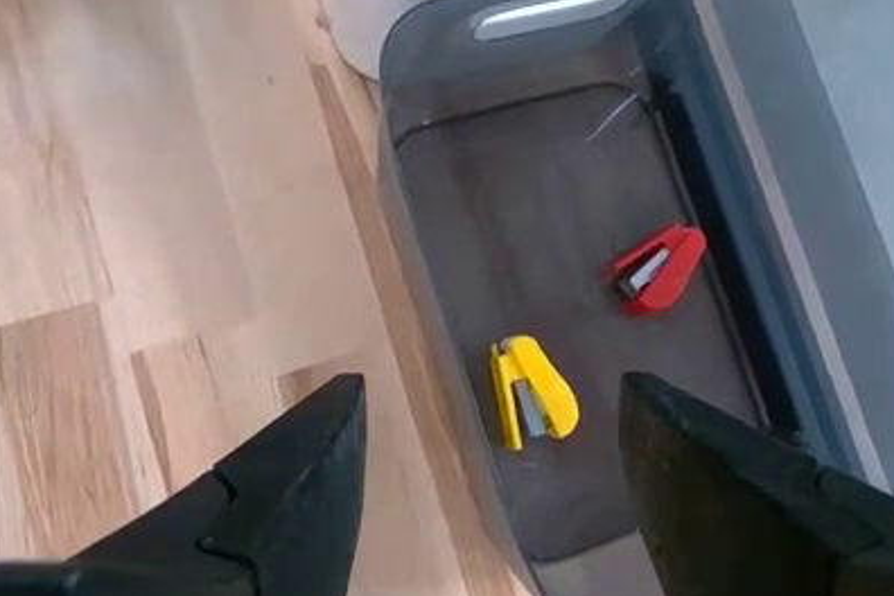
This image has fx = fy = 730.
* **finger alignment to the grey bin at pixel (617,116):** 66 millimetres to the right; 11 millimetres up.
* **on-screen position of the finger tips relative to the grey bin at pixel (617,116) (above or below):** Below.
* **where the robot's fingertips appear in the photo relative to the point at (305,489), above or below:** Above.
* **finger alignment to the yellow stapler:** 26 millimetres to the right; 77 millimetres down.
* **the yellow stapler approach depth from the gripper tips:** 131 millimetres.
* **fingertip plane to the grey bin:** 213 millimetres.
